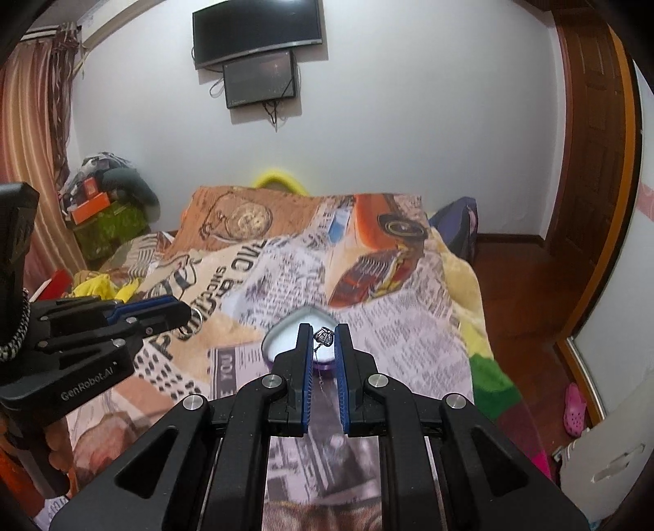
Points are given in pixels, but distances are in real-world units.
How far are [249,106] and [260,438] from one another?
1514mm

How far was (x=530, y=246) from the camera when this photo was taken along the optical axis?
1.488 meters

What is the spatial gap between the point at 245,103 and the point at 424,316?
1.341m

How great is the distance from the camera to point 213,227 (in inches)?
25.42

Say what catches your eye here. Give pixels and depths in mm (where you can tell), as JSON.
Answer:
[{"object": "small silver pendant", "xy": [324, 337]}, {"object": "heart tin", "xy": [282, 329], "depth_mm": 310}]

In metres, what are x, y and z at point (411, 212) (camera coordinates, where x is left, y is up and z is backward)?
(-0.276, 0.175, -0.707)

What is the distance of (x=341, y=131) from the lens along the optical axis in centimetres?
123.5

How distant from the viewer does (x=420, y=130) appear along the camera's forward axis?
1187 mm

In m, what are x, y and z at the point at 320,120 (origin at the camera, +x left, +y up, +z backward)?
(-0.010, 0.820, -1.205)

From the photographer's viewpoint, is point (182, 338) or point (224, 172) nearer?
point (182, 338)

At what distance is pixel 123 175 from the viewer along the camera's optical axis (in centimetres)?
117.1

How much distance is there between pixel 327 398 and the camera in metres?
0.238

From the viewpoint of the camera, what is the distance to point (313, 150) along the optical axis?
4.285 feet

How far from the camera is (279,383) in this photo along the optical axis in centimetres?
7.6

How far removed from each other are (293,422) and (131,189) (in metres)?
1.807

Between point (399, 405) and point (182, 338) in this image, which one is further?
point (182, 338)

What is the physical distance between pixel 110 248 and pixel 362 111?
1612mm
